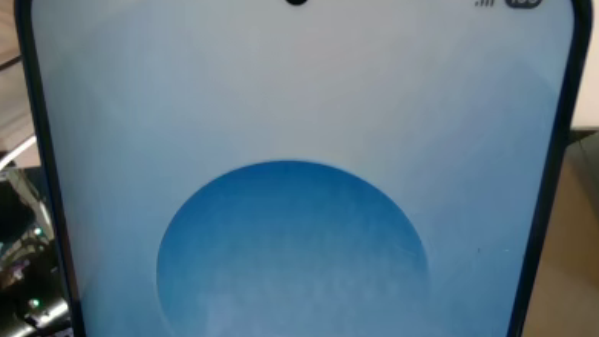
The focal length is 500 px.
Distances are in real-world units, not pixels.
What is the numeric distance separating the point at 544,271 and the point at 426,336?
0.960 meters

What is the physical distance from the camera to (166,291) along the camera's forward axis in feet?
0.260

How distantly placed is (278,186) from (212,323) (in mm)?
27

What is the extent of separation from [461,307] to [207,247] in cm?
4.2

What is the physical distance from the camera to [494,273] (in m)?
0.077

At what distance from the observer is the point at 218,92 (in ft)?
0.231

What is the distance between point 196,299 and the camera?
0.261ft

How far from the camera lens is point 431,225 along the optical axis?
75 millimetres

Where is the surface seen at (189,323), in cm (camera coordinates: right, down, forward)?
(-1.8, 2.6, 8.1)

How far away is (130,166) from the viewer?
74 millimetres

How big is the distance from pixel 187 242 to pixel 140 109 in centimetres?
2.1

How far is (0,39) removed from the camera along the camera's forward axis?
1.205ft

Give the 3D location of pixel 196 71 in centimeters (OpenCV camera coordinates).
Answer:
(-1.4, -1.3, 7.0)

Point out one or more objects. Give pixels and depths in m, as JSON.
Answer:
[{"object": "phone", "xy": [294, 206], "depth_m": 0.075}]

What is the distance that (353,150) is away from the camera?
0.072 m
